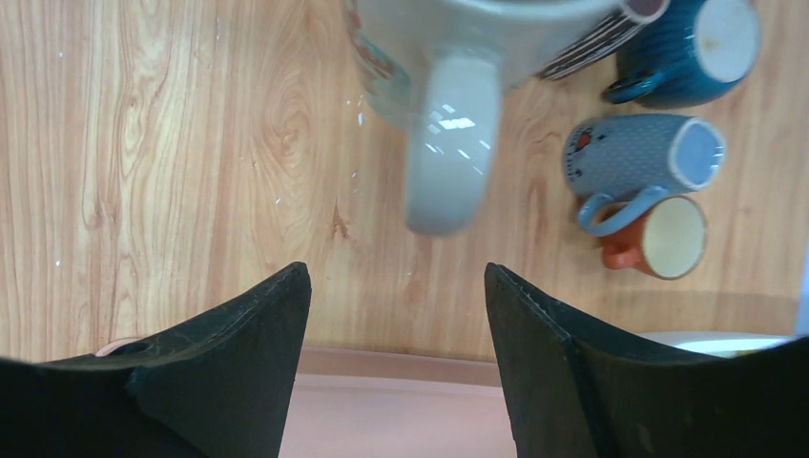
Question: Placing cropped thumbnails of the mug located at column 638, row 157 and the pale handle side by side in their original left-to-right order, which would be at the right end, the pale handle or the mug?
Answer: The mug

Question: Moving from the mug to the pale handle, does the horizontal pixel coordinate increase?
Answer: No

Question: Would the pale handle need a longer hook than the mug to pull it in to the camera?
Answer: No

Question: Suppose someone insists the mug is not closer to the camera than the pale handle. Are they right or wrong?
Answer: Right

